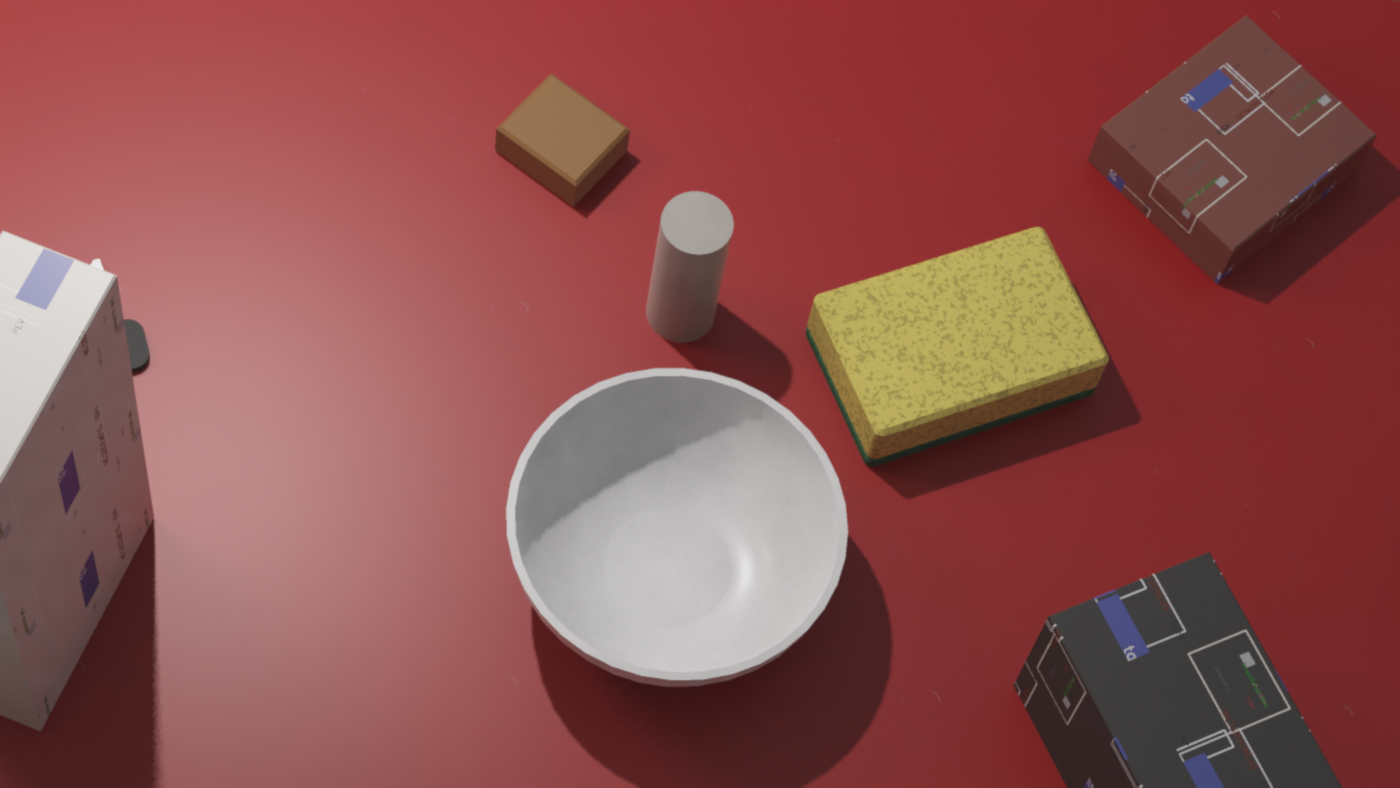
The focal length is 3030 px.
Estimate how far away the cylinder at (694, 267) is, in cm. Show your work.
Physical span ≈ 2.6 cm
Edges: (654, 260), (723, 273)
Span in the image = √((723 - 654)² + (273 - 260)²) = 70 px
Depth = focal length × physical span / span in the image = 3030 × 2.6 / 70 = 112.5 cm
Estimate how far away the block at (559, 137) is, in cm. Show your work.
Physical span ≈ 4.3 cm
Edges: (517, 107), (606, 171)
Span in the image = √((606 - 517)² + (171 - 107)²) = 110 px
Depth = focal length × physical span / span in the image = 3030 × 4.3 / 110 = 118.4 cm
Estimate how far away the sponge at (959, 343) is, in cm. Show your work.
Physical span ≈ 10.1 cm
Edges: (829, 386), (1081, 303)
Span in the image = √((1081 - 829)² + (386 - 303)²) = 265 px
Depth = focal length × physical span / span in the image = 3030 × 10.1 / 265 = 115.5 cm
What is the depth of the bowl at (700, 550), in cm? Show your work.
Physical span ≈ 12.2 cm
Edges: (558, 408), (793, 643)
Span in the image = √((793 - 558)² + (643 - 408)²) = 332 px
Depth = focal length × physical span / span in the image = 3030 × 12.2 / 332 = 111.3 cm
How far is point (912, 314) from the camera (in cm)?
114.5
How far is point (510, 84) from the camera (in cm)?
121.0
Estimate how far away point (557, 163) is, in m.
1.17
